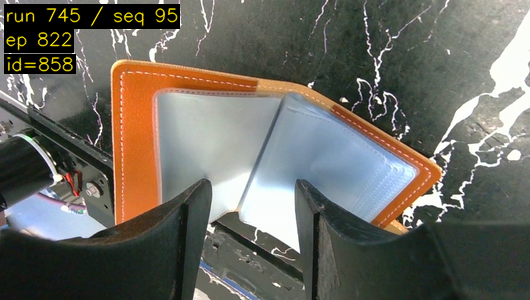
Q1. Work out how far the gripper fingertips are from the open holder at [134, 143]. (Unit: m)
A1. 0.062 meters

